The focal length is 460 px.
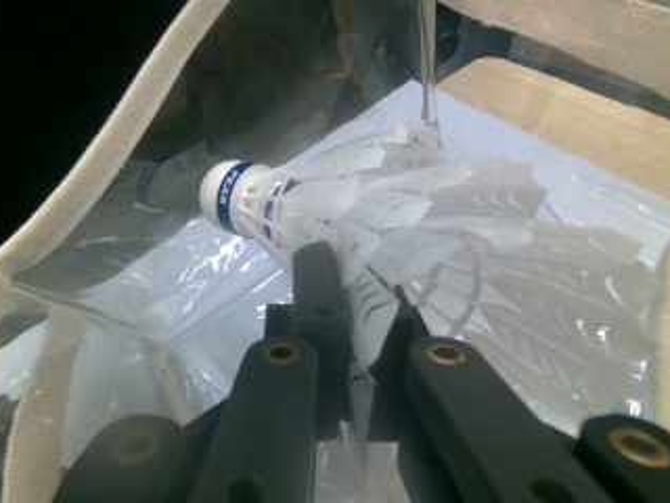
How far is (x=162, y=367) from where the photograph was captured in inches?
11.06

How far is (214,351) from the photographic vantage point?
28.8cm

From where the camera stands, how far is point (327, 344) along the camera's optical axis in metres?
0.080

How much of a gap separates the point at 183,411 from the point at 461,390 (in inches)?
9.29

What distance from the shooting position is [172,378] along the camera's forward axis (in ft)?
0.901

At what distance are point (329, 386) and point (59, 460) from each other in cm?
12.5

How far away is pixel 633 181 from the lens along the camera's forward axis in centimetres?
34.5

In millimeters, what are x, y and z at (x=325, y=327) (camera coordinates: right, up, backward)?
(-2, -13, -79)

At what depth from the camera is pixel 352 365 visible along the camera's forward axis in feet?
0.274

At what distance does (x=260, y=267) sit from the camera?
1.057 ft

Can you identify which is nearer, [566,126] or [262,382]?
[262,382]

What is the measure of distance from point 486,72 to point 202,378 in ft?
1.262

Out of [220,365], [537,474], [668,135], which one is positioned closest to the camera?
[537,474]

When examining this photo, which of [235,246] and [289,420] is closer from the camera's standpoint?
[289,420]

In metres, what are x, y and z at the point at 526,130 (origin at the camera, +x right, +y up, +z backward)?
(0.159, 0.101, -0.395)

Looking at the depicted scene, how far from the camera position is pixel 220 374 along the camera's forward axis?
27.6 cm

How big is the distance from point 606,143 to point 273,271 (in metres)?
0.278
